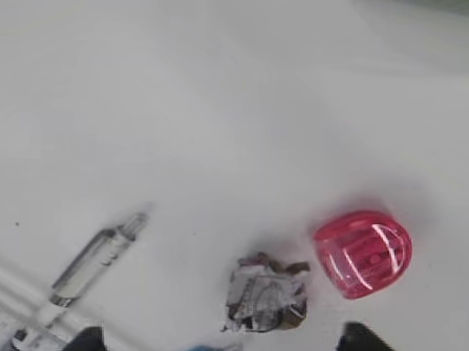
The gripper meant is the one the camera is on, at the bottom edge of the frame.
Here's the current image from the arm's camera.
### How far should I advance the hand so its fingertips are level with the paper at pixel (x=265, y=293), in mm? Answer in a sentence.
The along-axis distance from the fingertips to the paper at pixel (x=265, y=293) works out to 100 millimeters.

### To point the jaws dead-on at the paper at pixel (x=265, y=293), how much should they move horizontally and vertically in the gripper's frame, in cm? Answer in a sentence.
The alignment correction needed for the paper at pixel (x=265, y=293) in gripper coordinates is 2.3 centimeters to the right and 4.9 centimeters down.

